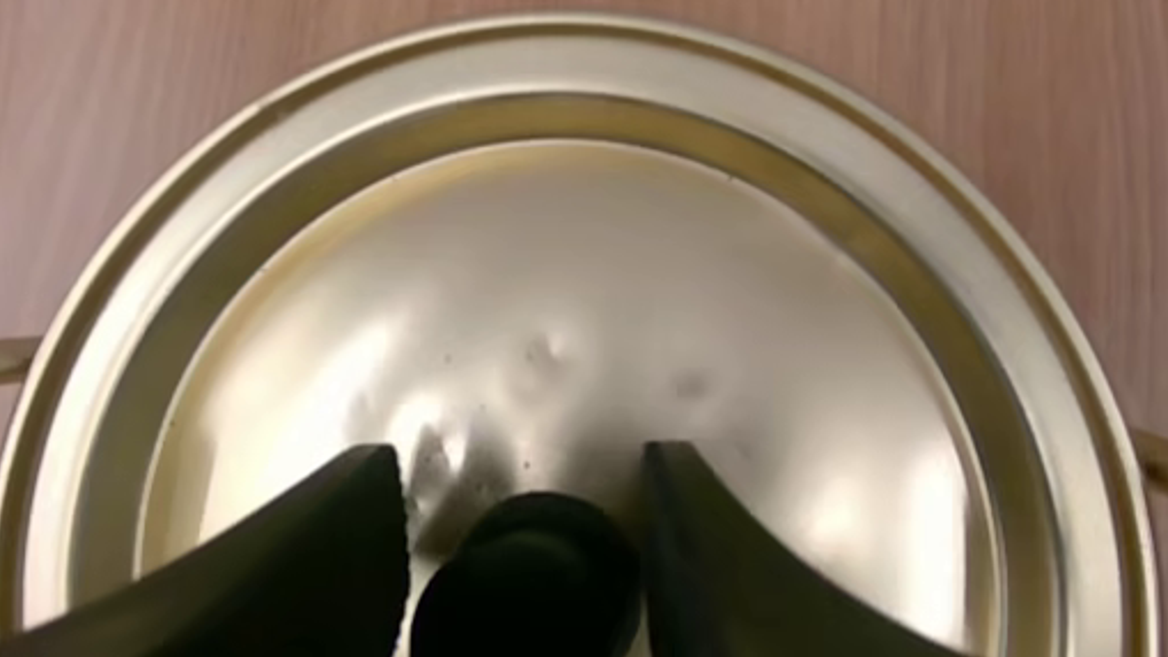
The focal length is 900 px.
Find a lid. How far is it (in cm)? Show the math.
Location: (503, 171)
Endpoints: (69, 300), (1120, 422)
Span in the image = sqrt((1120 - 69)^2 + (422 - 300)^2) = 1058 px
Real span: about 15.8 cm
Distance from the camera = focal length * real span / span in the image = 900 * 15.8 / 1058 = 13.4 cm
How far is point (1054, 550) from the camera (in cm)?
12.5
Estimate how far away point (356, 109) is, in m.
0.140
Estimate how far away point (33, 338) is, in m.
0.221
